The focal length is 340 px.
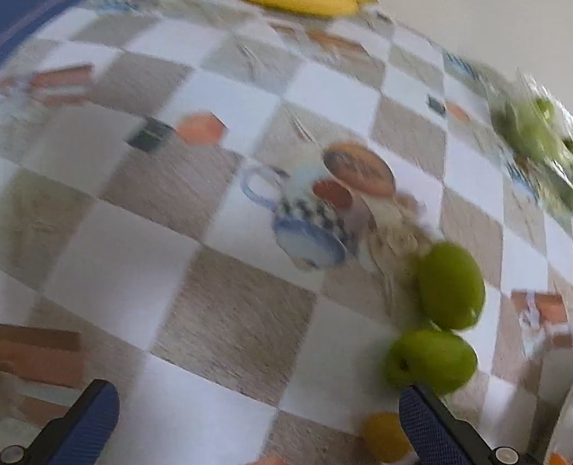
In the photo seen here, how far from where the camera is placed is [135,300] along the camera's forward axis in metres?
0.15

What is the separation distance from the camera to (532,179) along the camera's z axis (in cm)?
29.3

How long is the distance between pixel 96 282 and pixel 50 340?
38mm

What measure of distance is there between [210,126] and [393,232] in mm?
133

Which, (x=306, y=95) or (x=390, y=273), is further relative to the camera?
(x=306, y=95)

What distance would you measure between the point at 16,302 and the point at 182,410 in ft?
0.34

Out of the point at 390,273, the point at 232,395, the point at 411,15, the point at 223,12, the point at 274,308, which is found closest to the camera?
the point at 232,395

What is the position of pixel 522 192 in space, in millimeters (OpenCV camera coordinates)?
(231, -48, 273)

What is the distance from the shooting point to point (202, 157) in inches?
7.64

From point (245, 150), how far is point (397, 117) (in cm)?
13.4

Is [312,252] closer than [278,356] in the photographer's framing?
No

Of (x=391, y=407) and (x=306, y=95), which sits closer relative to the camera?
(x=391, y=407)

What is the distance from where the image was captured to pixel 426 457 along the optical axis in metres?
0.08

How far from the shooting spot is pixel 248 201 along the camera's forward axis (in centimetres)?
18.9

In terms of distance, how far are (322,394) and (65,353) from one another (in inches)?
5.08

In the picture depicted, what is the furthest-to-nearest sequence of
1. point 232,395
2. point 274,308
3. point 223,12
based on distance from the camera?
1. point 223,12
2. point 274,308
3. point 232,395

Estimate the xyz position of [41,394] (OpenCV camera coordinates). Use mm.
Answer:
(-117, 73, 116)

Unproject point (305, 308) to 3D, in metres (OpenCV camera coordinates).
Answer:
(0.010, 0.039, 0.171)

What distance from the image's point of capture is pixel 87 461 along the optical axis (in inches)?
2.61

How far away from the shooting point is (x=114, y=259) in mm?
156

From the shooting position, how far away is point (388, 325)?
17.9cm

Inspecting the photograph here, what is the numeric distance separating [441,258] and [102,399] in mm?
174

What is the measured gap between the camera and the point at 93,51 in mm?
217
